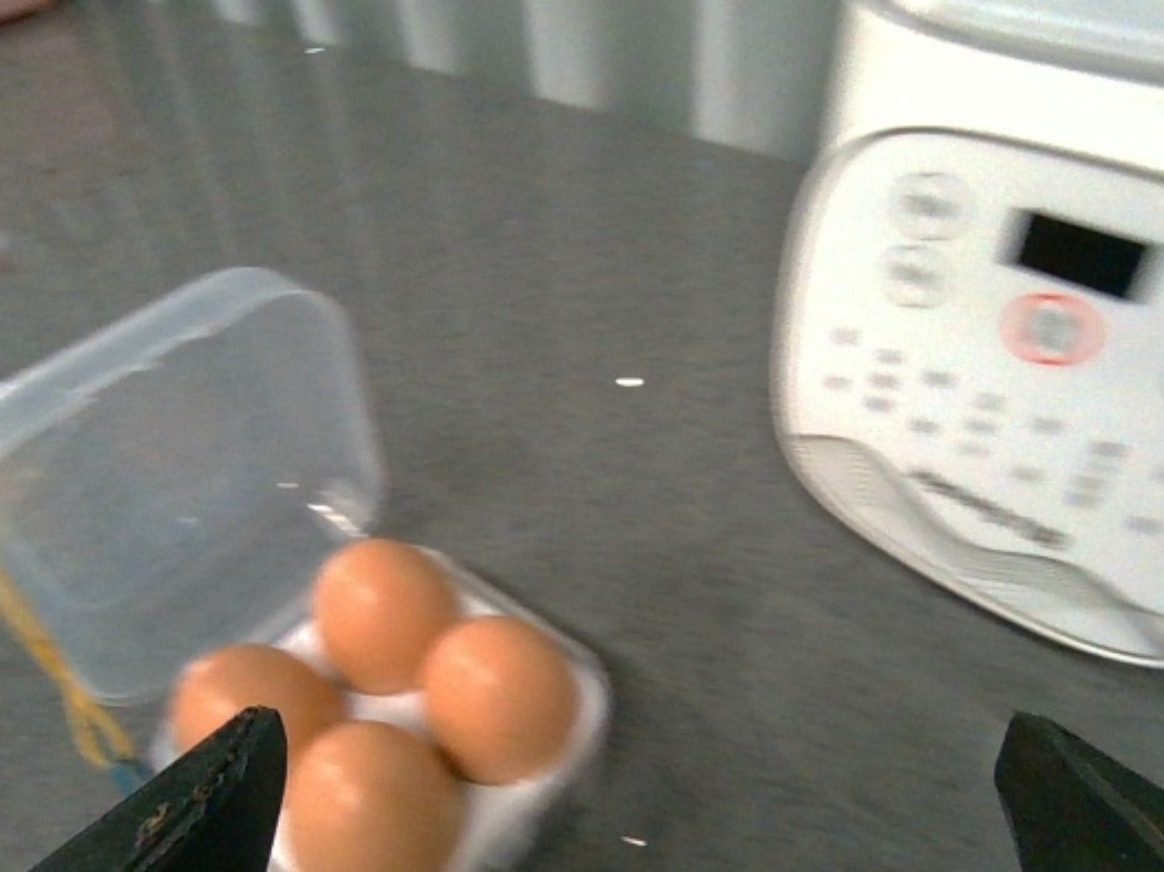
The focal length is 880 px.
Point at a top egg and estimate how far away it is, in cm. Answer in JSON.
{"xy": [385, 601], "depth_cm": 24.5}
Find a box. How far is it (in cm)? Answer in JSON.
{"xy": [96, 486], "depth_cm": 20.8}
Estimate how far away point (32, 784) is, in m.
0.280
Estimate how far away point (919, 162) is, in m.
0.206
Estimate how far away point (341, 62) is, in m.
0.741
